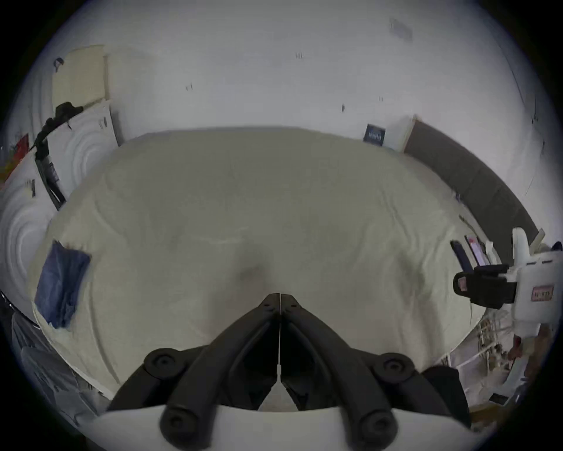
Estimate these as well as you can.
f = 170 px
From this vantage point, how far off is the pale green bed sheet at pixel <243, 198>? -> 36.7 cm
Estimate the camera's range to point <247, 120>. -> 90.3 cm
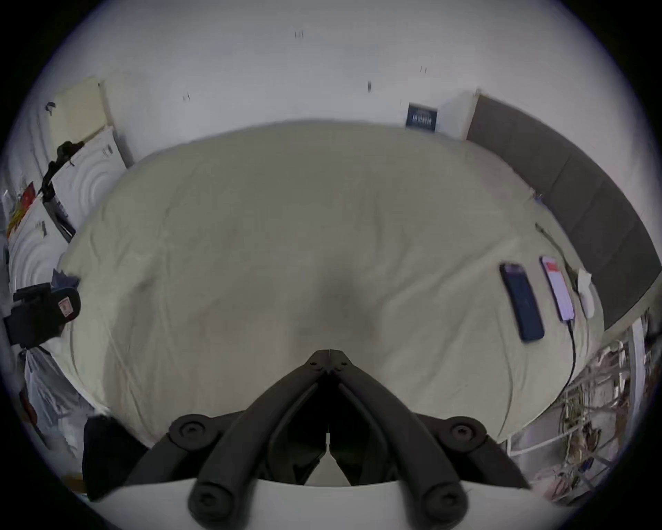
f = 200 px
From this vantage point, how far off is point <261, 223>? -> 31.6 cm
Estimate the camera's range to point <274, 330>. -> 21.6 cm
